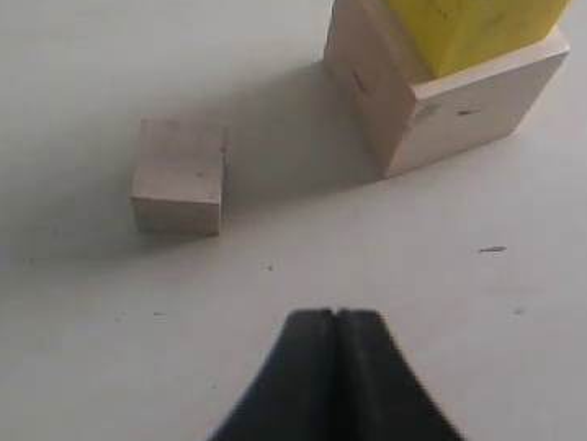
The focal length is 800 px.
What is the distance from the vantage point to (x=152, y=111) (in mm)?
412

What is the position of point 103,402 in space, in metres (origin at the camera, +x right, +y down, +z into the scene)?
(-0.080, 0.077, 0.355)

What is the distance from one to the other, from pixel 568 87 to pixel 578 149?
0.039m

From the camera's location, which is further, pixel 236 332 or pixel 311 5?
pixel 311 5

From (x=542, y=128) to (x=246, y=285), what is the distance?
0.596 ft

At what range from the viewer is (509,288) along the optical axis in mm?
389

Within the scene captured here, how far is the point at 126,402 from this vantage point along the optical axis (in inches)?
13.99

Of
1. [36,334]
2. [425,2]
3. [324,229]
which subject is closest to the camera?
[425,2]

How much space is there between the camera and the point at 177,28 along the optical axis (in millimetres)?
433

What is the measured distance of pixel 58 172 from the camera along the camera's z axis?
39.5 cm

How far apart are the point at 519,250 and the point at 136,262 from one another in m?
0.185

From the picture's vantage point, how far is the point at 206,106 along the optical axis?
415mm

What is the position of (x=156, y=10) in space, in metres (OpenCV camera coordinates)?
(-0.075, -0.115, 0.436)

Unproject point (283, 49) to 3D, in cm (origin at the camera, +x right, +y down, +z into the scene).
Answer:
(-0.5, -9.3, 43.3)

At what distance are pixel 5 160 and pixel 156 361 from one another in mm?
124

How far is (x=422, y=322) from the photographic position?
0.379m

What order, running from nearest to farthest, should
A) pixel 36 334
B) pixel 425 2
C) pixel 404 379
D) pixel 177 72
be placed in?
pixel 404 379
pixel 425 2
pixel 36 334
pixel 177 72

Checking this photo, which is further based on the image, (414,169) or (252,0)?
(252,0)

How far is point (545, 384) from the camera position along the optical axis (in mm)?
372

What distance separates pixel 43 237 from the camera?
38.1cm

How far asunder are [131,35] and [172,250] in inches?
4.94

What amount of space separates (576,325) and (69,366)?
0.233 meters
